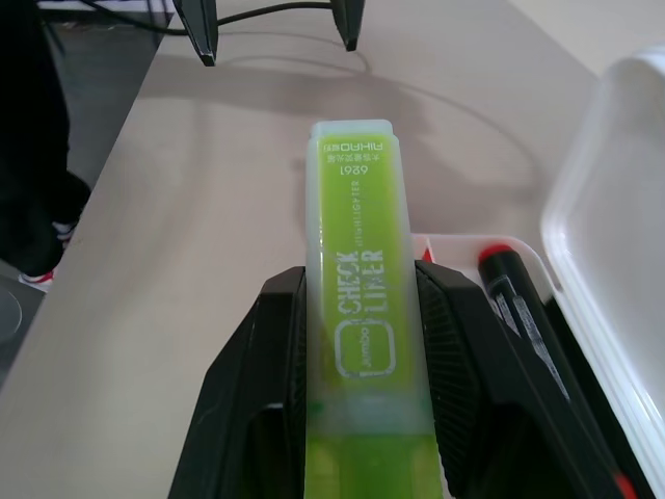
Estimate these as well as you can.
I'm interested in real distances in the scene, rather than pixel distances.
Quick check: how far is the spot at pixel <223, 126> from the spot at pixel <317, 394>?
about 22.5 centimetres

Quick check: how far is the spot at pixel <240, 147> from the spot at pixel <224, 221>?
about 6.6 centimetres

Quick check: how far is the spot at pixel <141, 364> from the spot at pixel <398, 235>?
about 11.0 centimetres

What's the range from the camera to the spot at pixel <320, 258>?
about 9.2 centimetres

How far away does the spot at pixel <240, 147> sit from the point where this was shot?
about 24.9 centimetres

